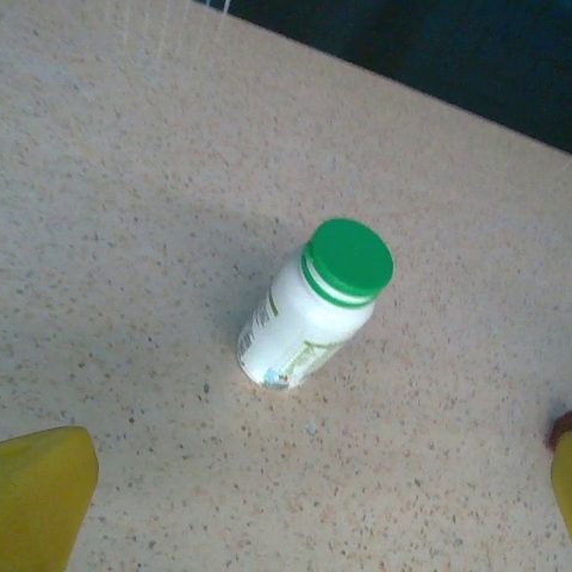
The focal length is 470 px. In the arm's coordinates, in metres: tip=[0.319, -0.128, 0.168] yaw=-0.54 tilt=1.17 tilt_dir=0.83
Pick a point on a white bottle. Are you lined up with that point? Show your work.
White bottle: at (318, 304)
Going straight down, the gripper lands at: (172, 553)
Gap right in the picture ≈ 0.028 m
Gap up in the picture ≈ 0.088 m
Picture right, in the arm's axes = (cos(yaw), sin(yaw)) = (cos(-0.54), sin(-0.54)) = (0.858, -0.514)
Picture up, in the arm's axes = (-sin(yaw), cos(yaw)) = (0.514, 0.858)
Move = gap right × picture right + gap up × picture up = 0.028 × (0.858, -0.514) + 0.088 × (0.514, 0.858) = (0.069, 0.061) m
New position = tip + move = (0.319, -0.128) + (0.069, 0.061) = (0.388, -0.067) m
Length of the move = √(0.069² + 0.061²) = 0.092 m
Lined up (within 0.02 m)? 0.092 ≥ 0.02, so no
